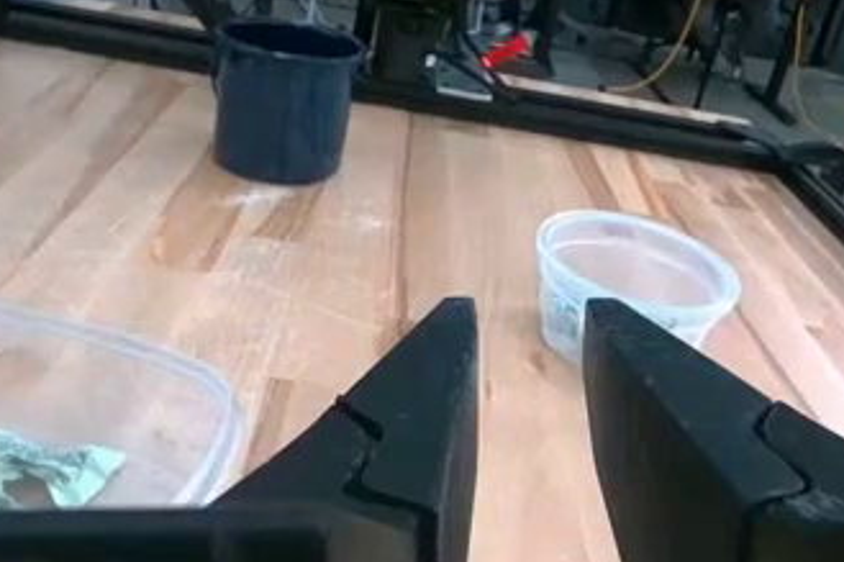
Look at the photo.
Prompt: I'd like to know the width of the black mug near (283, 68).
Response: 84 mm

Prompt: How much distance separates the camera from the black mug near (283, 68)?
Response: 514 mm

